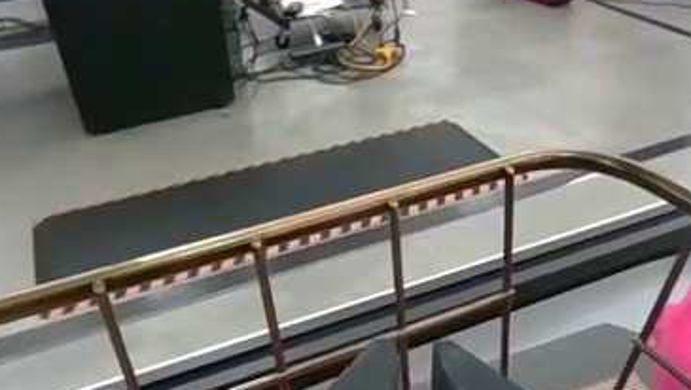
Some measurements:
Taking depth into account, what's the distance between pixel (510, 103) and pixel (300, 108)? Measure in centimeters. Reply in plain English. The estimated distance from pixel (300, 108) to pixel (510, 103) is 82.9cm.
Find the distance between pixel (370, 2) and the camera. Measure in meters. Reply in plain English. From where the picture was taken, pixel (370, 2) is about 3.100m away.
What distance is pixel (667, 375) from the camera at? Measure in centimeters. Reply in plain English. The estimated depth of pixel (667, 375) from the camera is 18.0cm.
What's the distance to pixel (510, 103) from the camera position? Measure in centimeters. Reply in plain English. Measured from the camera, pixel (510, 103) is 245.1cm away.
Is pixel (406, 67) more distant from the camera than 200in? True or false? False.
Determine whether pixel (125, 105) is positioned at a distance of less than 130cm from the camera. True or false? False.
